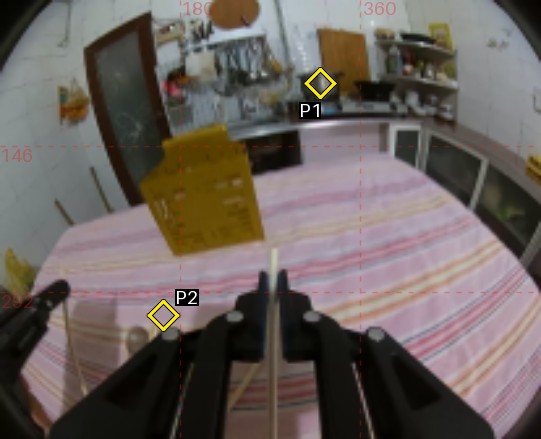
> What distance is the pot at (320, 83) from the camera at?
~0.976 metres
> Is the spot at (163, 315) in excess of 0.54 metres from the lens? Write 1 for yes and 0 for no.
0
